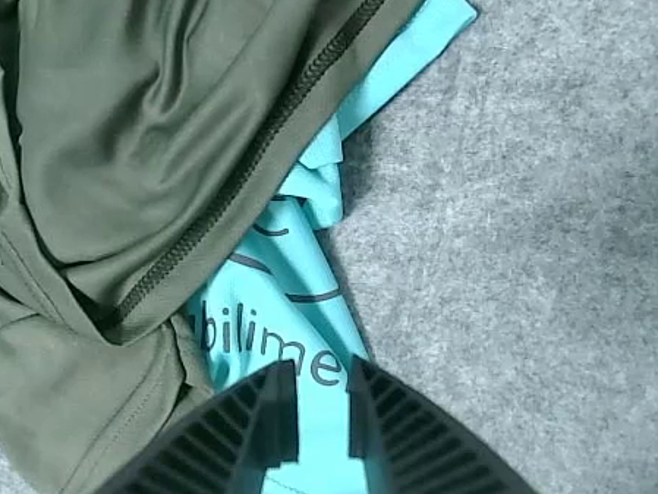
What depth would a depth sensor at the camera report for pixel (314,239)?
Approximately 25.1 cm.

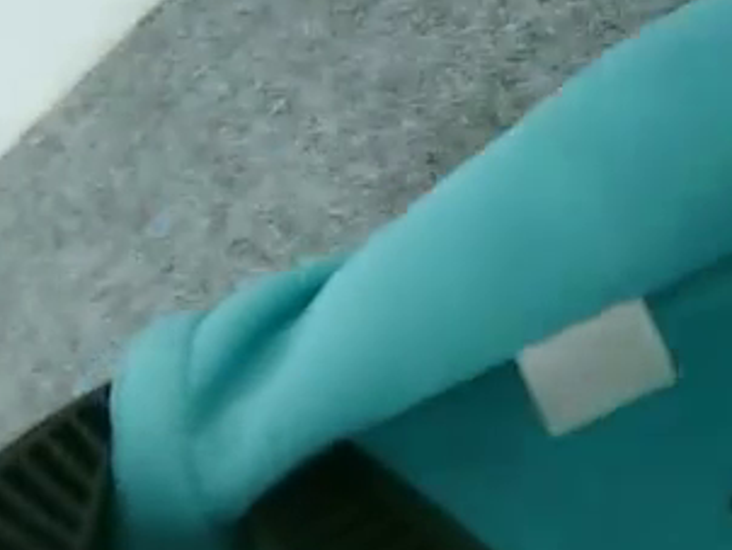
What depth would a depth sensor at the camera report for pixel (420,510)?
Approximately 10.6 cm.

